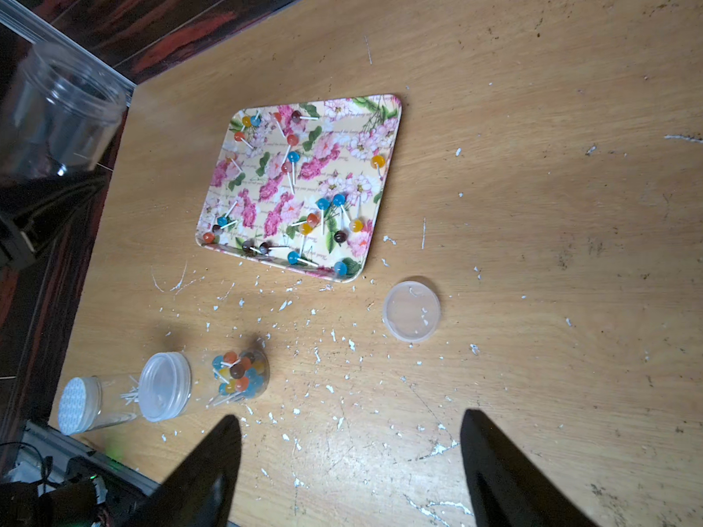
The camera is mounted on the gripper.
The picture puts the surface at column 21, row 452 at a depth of 55.8 centimeters.
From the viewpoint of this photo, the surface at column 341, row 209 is 34.9 centimeters away.
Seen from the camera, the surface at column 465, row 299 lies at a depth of 27.6 centimeters.
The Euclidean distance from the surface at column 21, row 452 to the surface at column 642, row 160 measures 101.3 centimeters.
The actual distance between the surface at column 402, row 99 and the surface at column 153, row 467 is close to 56.5 centimeters.
